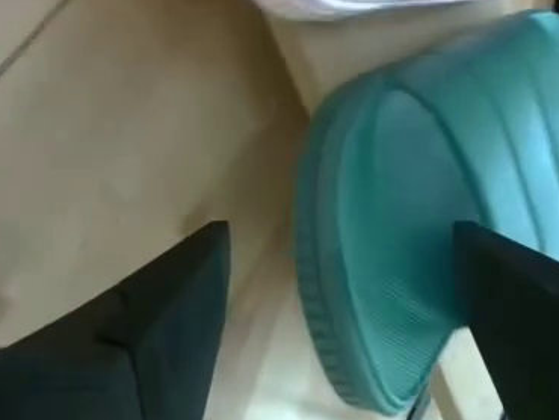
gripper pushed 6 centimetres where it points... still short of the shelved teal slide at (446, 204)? no
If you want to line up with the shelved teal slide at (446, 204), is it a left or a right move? My answer: right.
